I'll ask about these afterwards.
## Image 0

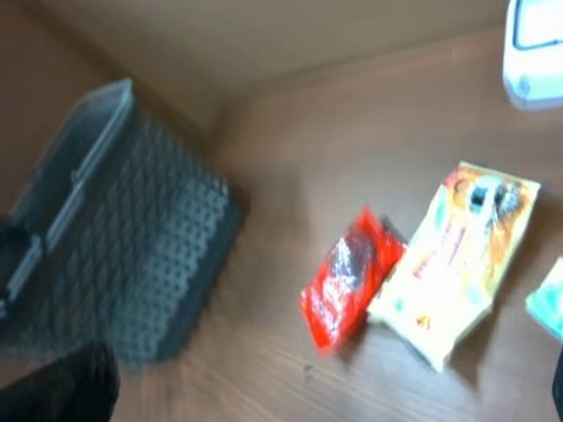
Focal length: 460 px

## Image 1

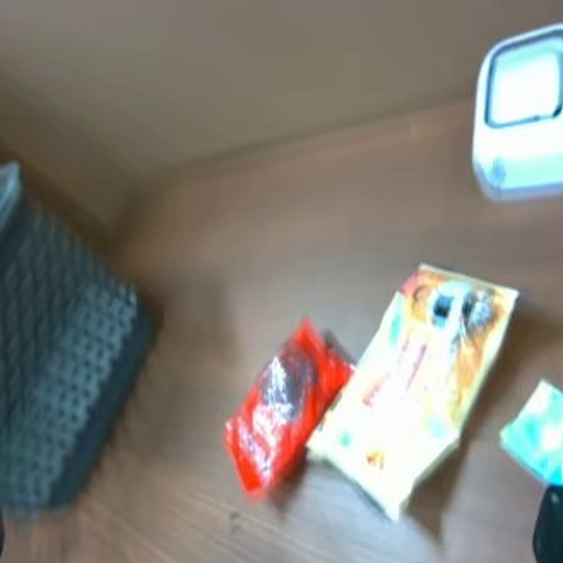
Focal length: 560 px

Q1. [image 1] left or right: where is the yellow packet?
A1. right

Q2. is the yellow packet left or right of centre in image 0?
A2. right

